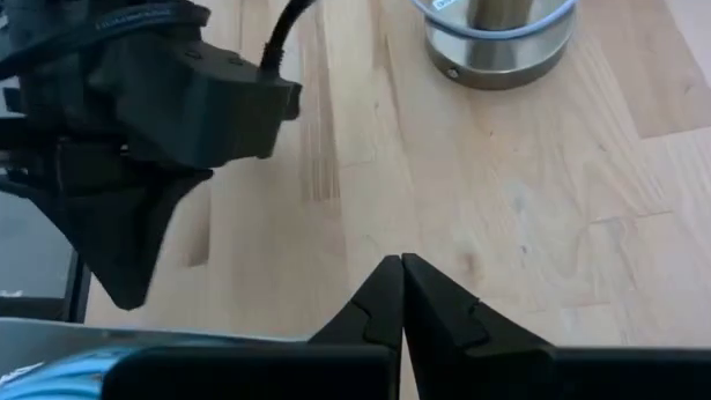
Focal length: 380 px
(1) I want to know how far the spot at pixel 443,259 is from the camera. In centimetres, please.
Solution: 22cm.
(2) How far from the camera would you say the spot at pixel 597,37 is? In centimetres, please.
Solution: Somewhere near 25cm.
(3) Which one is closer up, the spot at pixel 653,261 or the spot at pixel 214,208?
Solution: The closer one is the spot at pixel 653,261.
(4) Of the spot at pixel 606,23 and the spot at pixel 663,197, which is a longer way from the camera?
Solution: The spot at pixel 606,23 is deeper.
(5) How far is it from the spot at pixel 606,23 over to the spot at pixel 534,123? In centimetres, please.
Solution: roughly 9cm
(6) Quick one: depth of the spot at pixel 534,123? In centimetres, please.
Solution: Its depth is about 23cm.
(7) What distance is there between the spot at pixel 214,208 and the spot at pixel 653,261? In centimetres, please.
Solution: Best guess: 27cm.
